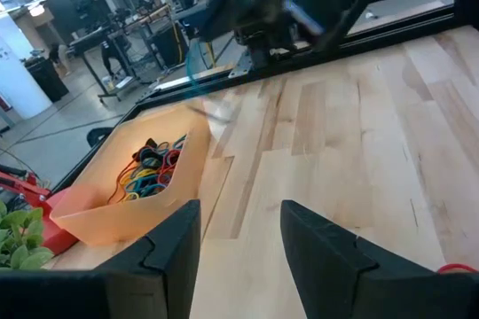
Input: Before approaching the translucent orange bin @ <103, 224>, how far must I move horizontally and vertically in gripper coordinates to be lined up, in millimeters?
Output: left: 151 mm and down: 141 mm
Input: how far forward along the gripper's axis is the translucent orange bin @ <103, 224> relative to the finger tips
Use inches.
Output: 8.4 in
